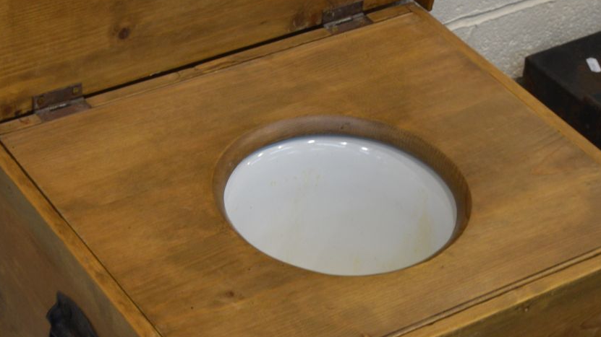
depth reading for the enamel chamber pot rim	1.86 meters
the spot at pixel (267, 104) depth (from camera)	1.82 meters
measured distance the spot at pixel (103, 51) to the enamel chamber pot rim @ (341, 195)	0.24 meters
the spot at pixel (563, 323) camera range	1.71 meters
